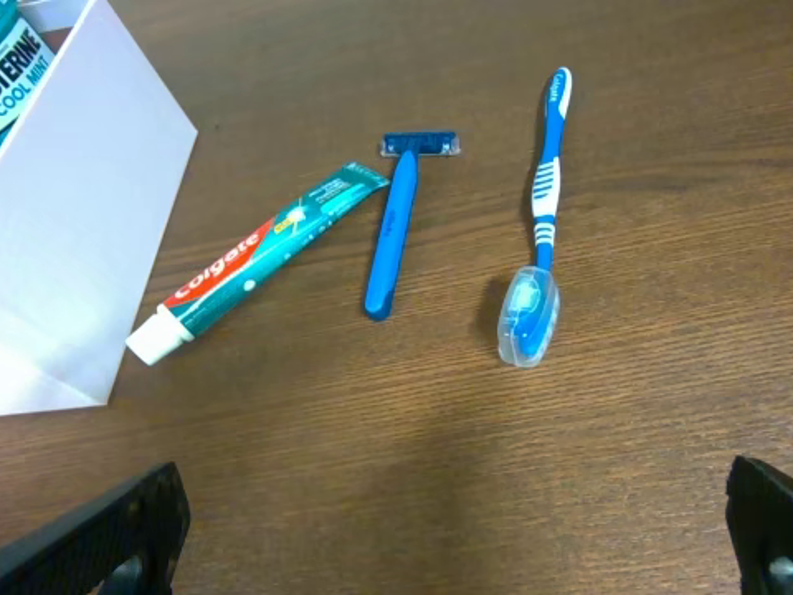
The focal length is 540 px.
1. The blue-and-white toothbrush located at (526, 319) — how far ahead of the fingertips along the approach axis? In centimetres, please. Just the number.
11.2
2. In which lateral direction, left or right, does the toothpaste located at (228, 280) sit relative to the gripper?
left
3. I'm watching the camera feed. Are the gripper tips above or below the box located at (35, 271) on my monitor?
Below
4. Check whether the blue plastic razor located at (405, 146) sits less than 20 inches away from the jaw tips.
Yes
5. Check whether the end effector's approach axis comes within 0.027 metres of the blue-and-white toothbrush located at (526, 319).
No
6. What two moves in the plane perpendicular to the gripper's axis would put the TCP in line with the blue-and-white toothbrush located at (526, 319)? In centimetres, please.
right 3.1; down 2.3
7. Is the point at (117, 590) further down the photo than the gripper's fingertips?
Yes
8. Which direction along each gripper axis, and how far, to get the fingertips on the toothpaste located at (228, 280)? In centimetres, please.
left 10.0; down 2.5; forward 15.6
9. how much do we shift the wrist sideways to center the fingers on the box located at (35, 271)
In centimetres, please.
left 16.3
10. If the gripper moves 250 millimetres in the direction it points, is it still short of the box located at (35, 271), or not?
No
